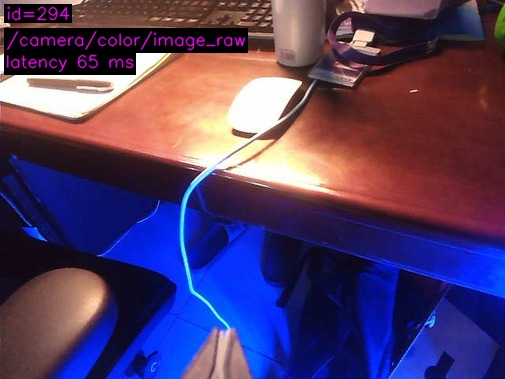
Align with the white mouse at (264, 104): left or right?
right
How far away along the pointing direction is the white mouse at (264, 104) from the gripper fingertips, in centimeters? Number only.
31.6
